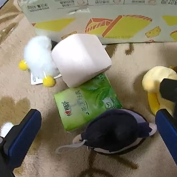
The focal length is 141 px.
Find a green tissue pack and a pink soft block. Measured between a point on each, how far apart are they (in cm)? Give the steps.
Green tissue pack: pixel (87, 103), depth: about 16.3 cm
Pink soft block: pixel (80, 60), depth: about 14.7 cm
Offset in the image plane: about 5.1 cm
Depth offset = 16.3 - 14.7 = 1.6 cm
Distance = sqrt(offset in the image plane^2 + depth offset^2) = sqrt(5.1^2 + 1.6^2) = 5.3 cm
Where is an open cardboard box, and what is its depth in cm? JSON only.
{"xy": [111, 12], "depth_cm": 16.1}
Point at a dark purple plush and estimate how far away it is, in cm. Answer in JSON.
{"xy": [116, 134], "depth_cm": 9.2}
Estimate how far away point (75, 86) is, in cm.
16.3
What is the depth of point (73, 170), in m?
0.151
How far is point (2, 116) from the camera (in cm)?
17.9
